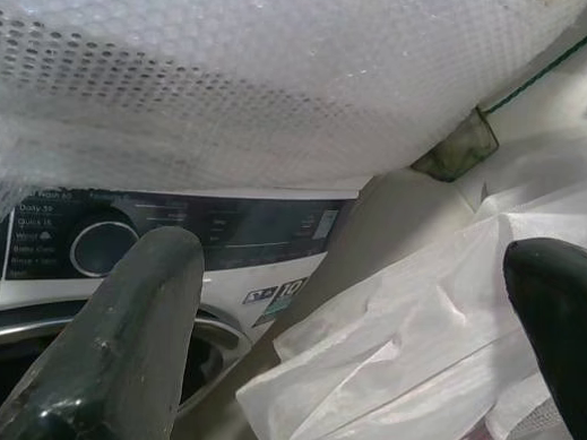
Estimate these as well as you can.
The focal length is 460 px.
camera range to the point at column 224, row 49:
24 cm
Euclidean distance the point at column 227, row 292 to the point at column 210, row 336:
7 cm
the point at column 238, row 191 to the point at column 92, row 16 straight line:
22 cm
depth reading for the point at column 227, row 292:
51 cm
